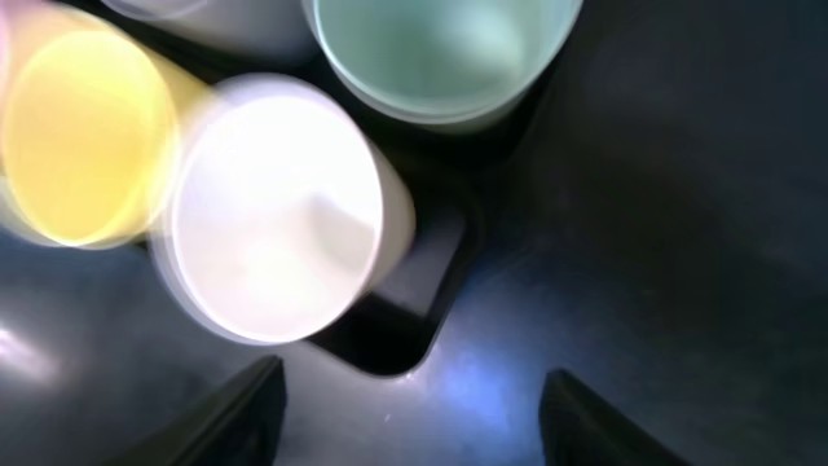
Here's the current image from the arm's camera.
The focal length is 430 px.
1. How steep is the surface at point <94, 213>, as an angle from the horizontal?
29°
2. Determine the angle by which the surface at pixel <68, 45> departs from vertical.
72°
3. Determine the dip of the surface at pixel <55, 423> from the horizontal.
0°
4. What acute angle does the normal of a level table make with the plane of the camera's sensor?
79°
